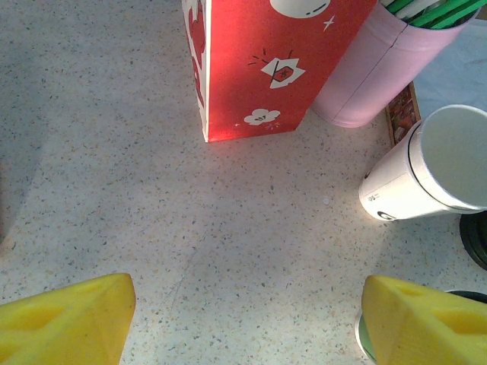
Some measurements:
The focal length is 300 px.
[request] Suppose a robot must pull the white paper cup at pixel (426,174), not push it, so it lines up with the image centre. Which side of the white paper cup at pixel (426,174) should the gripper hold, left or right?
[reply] Left
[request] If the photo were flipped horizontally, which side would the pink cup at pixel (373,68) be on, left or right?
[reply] Left
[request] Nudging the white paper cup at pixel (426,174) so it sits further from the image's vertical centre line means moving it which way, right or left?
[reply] Right
